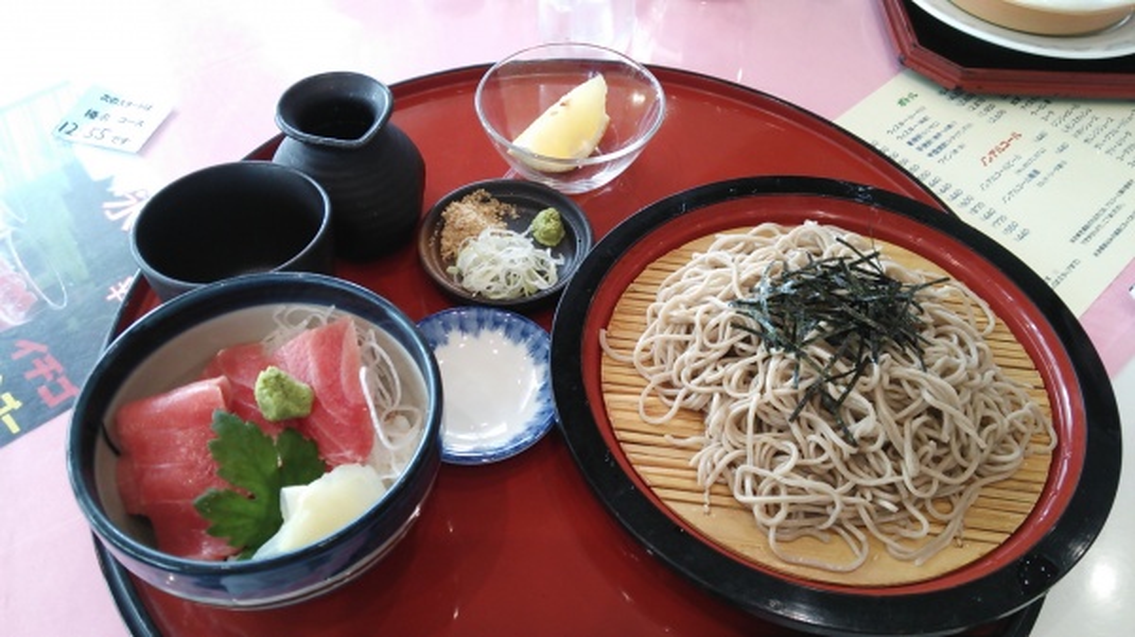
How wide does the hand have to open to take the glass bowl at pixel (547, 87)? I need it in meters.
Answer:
0.102 metres
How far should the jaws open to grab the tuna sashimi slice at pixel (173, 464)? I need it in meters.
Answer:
0.034 metres
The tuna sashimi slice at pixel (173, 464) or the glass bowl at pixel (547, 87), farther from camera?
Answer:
the glass bowl
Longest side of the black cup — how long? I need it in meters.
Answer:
0.087 metres
